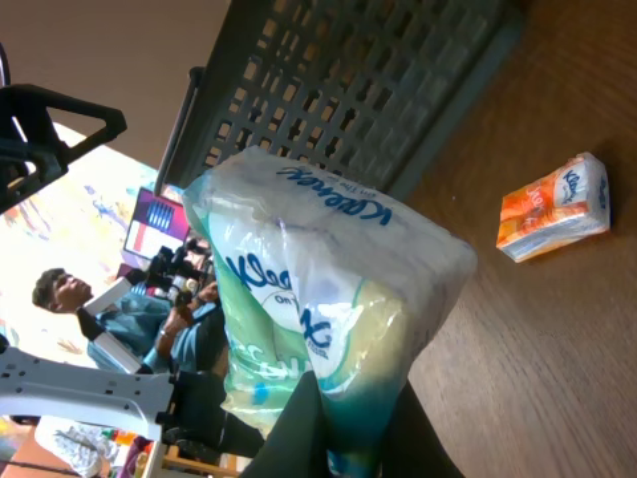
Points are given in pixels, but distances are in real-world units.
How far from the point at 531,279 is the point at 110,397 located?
454 millimetres

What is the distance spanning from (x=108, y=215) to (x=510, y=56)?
2.76 meters

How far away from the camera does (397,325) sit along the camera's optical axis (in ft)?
0.23

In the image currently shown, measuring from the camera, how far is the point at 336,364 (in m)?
0.08

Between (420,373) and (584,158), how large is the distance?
0.22 metres

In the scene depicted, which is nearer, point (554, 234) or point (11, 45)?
point (554, 234)

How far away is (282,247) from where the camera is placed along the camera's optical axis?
0.283 ft

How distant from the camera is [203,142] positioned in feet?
1.54

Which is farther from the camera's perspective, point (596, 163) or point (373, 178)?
point (373, 178)

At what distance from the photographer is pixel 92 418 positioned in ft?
1.62

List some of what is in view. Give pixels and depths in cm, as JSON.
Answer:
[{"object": "pack", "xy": [323, 292], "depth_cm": 7.8}]

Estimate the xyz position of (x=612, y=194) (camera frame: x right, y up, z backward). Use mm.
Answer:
(194, 29, -270)

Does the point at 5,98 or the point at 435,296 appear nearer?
the point at 435,296

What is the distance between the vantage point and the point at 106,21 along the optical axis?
34.56 inches

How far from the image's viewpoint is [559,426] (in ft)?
0.79

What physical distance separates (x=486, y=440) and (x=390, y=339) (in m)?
0.27

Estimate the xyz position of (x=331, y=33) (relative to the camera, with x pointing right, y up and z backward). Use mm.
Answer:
(13, 204, -426)

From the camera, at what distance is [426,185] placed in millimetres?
516
